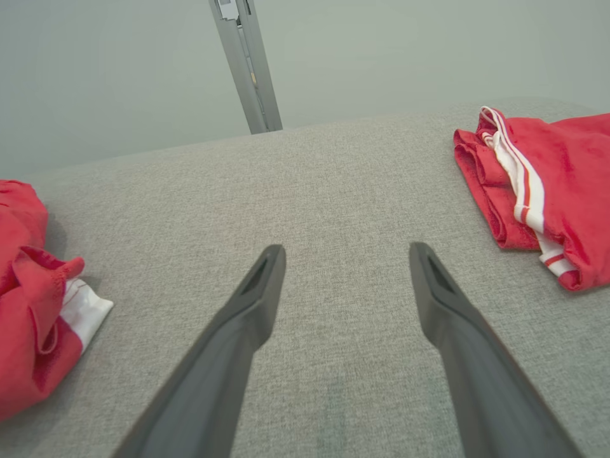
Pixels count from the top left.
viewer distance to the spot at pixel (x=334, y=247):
21.6 cm
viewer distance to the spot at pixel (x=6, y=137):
71.5 cm
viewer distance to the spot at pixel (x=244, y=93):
67.8 cm
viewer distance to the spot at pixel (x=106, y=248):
25.9 cm
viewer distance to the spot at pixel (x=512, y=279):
17.5 cm
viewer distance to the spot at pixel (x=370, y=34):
60.6 cm
